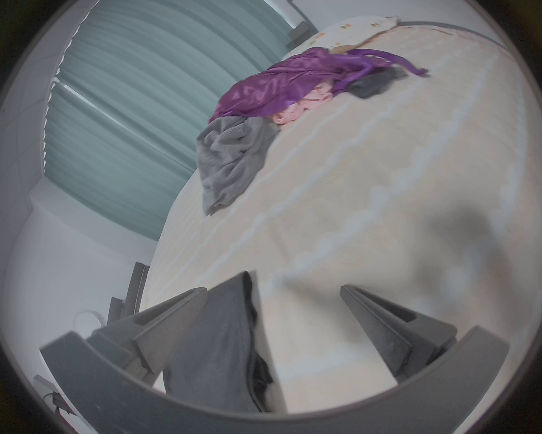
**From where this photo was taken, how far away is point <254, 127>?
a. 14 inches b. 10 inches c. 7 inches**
b

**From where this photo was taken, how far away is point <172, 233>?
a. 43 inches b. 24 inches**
b

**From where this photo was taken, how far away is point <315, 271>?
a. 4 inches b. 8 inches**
a

